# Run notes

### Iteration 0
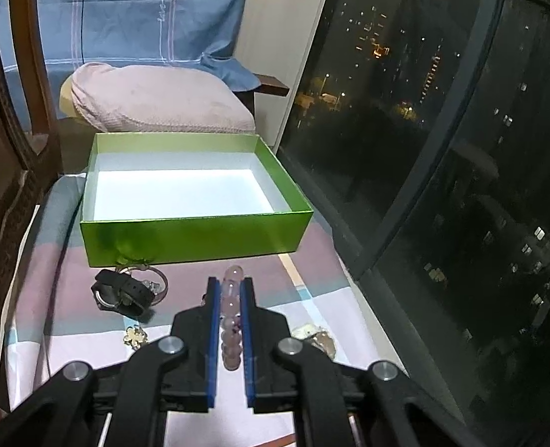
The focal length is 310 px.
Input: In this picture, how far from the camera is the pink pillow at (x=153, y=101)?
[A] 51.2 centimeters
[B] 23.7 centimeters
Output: A
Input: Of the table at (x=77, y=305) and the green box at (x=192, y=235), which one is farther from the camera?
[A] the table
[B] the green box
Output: B

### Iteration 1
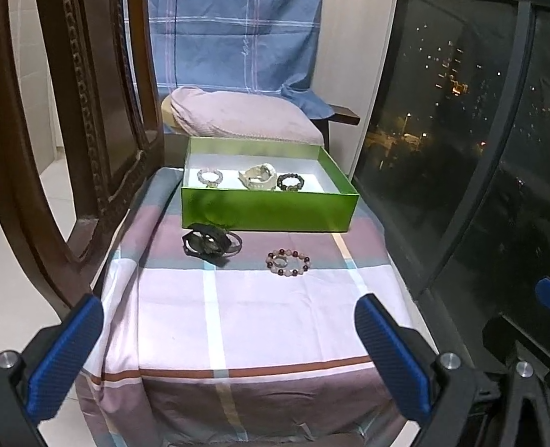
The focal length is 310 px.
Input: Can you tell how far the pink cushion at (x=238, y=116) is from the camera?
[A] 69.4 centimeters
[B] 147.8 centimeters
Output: A
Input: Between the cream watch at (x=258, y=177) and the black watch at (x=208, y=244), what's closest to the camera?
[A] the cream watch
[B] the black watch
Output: B

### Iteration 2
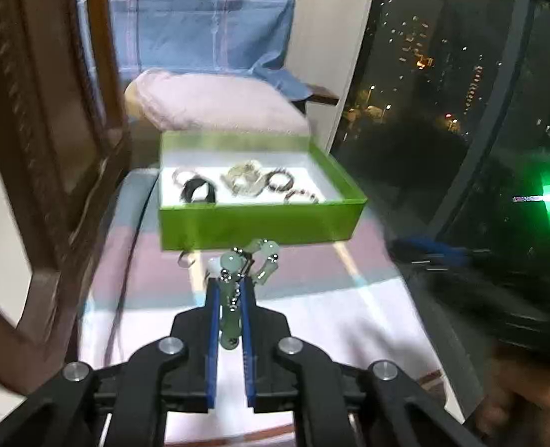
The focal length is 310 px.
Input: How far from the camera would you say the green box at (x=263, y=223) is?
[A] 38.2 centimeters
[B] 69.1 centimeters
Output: A
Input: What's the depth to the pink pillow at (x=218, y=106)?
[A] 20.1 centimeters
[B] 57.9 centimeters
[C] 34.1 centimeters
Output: B
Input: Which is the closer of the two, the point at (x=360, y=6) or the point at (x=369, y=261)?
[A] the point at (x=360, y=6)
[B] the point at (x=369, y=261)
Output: B

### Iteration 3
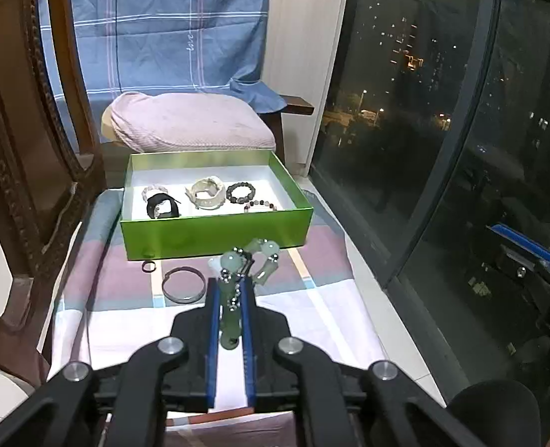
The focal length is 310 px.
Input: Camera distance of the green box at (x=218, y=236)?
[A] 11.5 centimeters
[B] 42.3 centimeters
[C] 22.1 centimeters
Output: B
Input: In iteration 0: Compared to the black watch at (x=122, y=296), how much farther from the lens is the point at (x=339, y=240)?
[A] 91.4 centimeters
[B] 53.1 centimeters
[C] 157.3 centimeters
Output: A
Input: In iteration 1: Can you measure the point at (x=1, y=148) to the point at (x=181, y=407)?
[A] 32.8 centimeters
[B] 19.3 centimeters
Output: A
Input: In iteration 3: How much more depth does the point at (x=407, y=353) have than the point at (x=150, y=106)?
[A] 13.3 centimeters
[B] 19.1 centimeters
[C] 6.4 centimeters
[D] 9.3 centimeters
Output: B
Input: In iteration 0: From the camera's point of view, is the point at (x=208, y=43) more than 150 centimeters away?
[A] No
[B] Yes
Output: A
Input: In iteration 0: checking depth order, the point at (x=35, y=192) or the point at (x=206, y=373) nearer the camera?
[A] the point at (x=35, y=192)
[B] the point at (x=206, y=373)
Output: B
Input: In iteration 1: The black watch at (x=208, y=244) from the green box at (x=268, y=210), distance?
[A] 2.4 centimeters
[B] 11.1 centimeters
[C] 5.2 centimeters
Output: B
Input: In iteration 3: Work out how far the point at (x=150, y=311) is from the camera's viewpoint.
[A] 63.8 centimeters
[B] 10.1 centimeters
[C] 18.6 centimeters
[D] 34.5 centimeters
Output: D
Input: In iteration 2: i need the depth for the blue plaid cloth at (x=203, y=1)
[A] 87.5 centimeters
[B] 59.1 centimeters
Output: A
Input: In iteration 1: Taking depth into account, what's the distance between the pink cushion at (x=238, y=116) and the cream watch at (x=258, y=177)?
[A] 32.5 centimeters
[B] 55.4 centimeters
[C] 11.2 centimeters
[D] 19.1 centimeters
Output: D
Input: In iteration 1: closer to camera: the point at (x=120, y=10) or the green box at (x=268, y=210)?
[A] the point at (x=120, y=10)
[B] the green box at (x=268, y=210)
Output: A
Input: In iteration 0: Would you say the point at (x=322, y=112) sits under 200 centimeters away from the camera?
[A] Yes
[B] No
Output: A
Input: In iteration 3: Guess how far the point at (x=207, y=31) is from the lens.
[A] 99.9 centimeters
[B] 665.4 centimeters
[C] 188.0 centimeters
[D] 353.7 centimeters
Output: A
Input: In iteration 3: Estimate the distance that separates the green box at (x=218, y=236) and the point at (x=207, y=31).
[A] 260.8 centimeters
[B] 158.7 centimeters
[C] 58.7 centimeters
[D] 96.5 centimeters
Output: D
